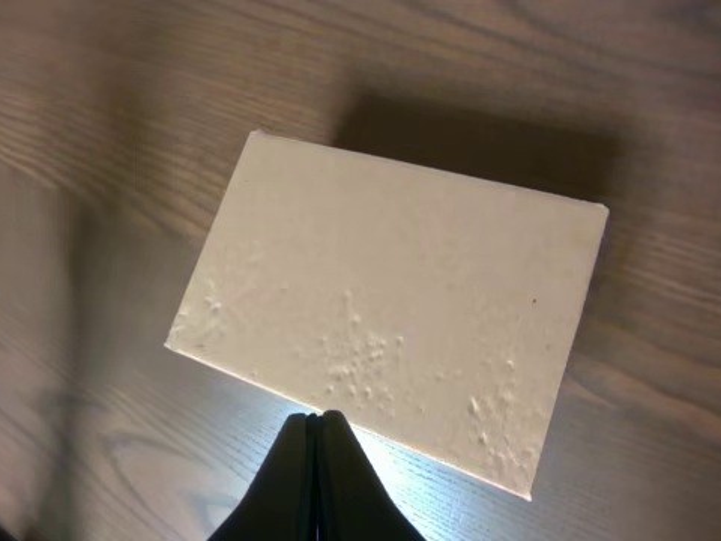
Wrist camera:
closer: pixel (x=268, y=420) or pixel (x=616, y=426) - pixel (x=616, y=426)
pixel (x=521, y=438) depth from viewpoint - 21.6cm
pixel (x=697, y=26) camera distance - 30.9cm
3D dist pixel (x=616, y=426) to pixel (x=368, y=89) - 28.7cm
more distant: pixel (x=293, y=314) or pixel (x=712, y=53) - pixel (x=712, y=53)
